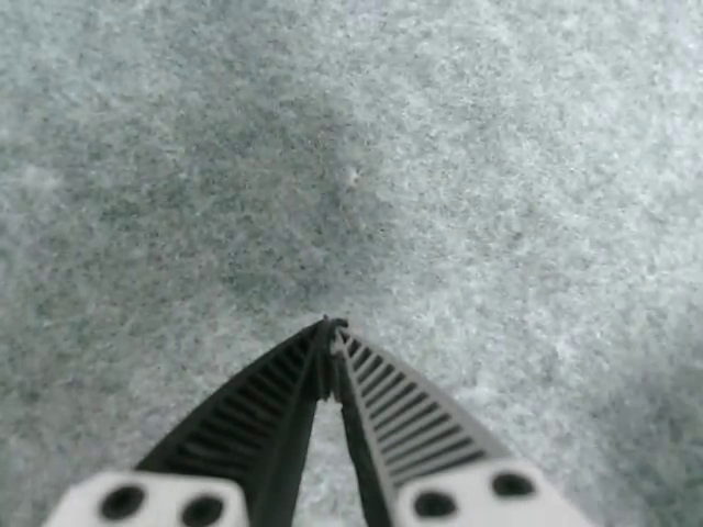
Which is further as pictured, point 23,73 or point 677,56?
point 677,56

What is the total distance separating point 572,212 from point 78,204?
16.0 cm

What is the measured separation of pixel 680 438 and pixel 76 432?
0.188m

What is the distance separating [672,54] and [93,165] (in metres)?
0.219

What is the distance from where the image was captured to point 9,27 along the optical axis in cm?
15.0

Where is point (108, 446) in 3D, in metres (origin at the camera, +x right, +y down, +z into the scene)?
(-0.066, 0.049, 0.135)

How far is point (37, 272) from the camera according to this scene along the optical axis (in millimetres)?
139

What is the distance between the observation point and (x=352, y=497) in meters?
0.144

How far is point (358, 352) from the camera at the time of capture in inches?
4.58

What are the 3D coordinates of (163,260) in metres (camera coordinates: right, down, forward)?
(-0.055, -0.001, 0.146)

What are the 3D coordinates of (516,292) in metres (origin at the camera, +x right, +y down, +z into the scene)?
(0.055, 0.009, 0.165)

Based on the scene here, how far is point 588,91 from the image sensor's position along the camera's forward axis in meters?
0.187

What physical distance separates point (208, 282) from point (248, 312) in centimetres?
1.5

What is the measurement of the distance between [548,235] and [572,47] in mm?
76

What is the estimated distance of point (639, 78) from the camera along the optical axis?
193mm

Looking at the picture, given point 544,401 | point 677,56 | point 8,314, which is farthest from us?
point 677,56

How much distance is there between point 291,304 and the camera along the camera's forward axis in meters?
0.150

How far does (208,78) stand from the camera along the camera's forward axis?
15.9cm

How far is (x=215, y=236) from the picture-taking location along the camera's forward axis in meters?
0.150

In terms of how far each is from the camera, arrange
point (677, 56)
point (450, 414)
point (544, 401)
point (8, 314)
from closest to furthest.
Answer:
point (450, 414) < point (8, 314) < point (544, 401) < point (677, 56)

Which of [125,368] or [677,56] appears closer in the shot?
[125,368]

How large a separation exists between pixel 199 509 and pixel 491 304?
0.379 feet
